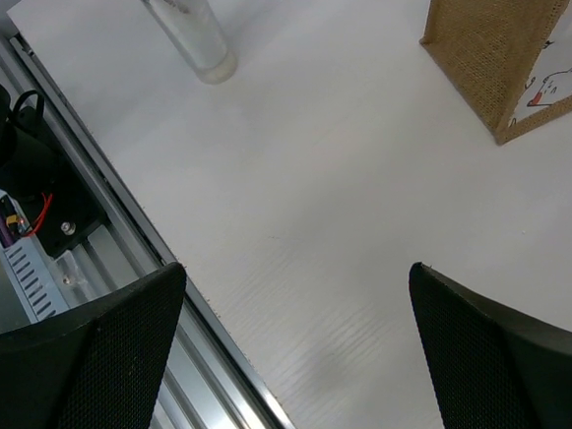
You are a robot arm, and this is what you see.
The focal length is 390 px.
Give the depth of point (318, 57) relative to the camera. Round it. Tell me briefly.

From where the picture was taken, point (318, 57) is about 16 inches away.

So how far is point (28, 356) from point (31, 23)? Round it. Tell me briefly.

The vector from point (28, 356) to point (31, 23) has a length of 25 inches.

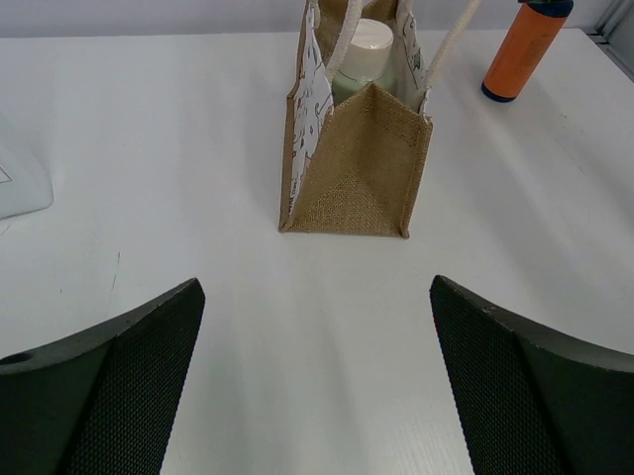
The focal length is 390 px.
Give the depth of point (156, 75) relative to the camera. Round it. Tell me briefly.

From where the picture was taken, point (156, 75) is about 20 inches away.

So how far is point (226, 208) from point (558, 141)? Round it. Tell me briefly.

The vector from point (226, 208) to point (558, 141) has a length of 18 inches.

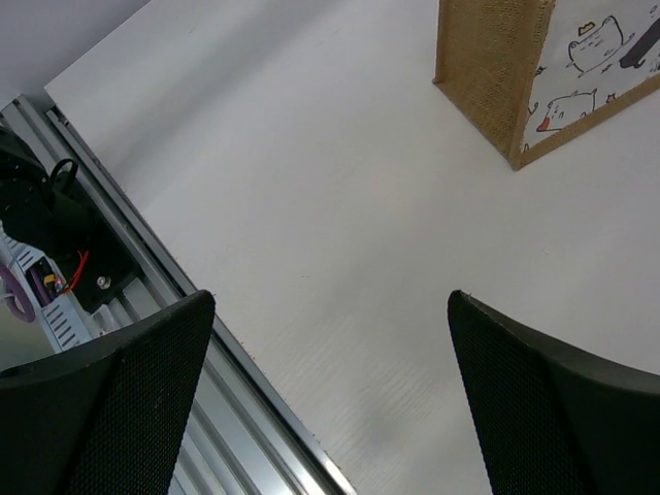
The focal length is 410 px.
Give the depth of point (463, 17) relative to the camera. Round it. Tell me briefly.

From where the picture was taken, point (463, 17) is about 13 inches away.

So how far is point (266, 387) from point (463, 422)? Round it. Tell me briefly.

The vector from point (266, 387) to point (463, 422) has a length of 6 inches.

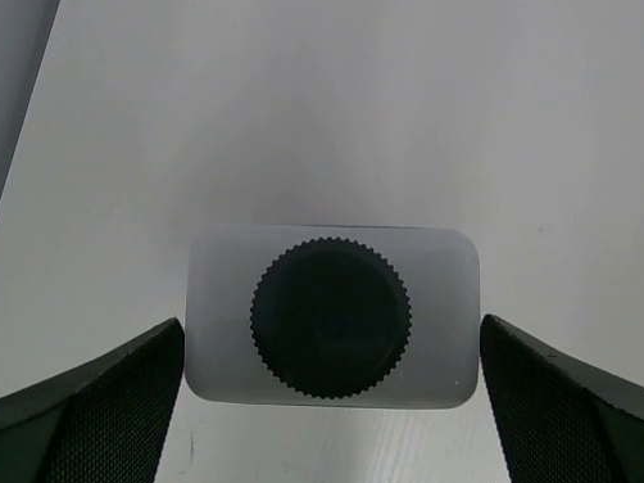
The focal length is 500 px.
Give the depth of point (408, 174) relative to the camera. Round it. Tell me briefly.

From where the picture was taken, point (408, 174) is about 11 inches away.

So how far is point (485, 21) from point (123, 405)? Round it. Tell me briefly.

The vector from point (485, 21) to point (123, 405) has a length of 11 inches.

